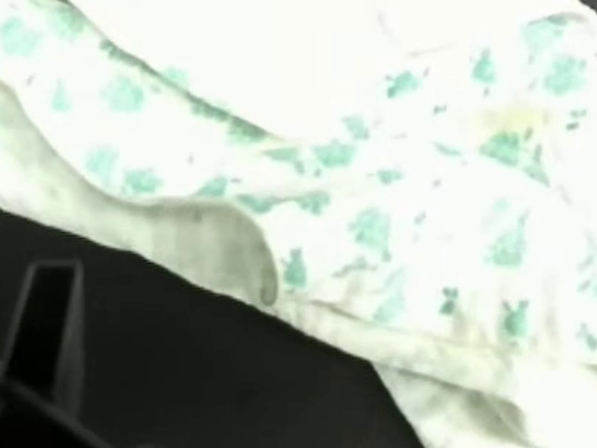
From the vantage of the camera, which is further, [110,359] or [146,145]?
[110,359]

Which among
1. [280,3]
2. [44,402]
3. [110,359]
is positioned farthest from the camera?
[110,359]

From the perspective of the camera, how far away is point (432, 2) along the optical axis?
31.9cm

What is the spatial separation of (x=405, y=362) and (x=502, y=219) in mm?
53

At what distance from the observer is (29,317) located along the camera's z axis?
5.31 inches

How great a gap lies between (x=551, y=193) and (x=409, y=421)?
87 millimetres

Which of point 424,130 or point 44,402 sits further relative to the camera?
point 424,130

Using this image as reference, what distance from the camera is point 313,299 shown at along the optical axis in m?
0.318

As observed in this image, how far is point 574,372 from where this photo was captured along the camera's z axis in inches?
13.43

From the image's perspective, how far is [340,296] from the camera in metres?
0.320

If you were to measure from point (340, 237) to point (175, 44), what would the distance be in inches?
3.02

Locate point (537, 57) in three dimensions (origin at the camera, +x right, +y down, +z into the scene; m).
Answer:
(0.071, -0.050, 0.331)

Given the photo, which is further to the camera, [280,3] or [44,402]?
[280,3]

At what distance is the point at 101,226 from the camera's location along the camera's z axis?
0.335 m

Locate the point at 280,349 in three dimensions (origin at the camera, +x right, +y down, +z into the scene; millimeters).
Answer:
(-6, 41, 357)

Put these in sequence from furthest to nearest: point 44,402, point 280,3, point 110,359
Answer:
point 110,359 > point 280,3 > point 44,402

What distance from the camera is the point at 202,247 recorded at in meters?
0.333

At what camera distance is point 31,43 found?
1.019ft

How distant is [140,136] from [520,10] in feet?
0.386

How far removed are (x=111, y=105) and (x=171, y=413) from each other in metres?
0.109

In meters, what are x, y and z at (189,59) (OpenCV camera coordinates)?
(-0.033, -0.049, 0.315)

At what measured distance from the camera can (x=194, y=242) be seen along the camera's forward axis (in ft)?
1.088

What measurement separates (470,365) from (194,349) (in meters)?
0.089
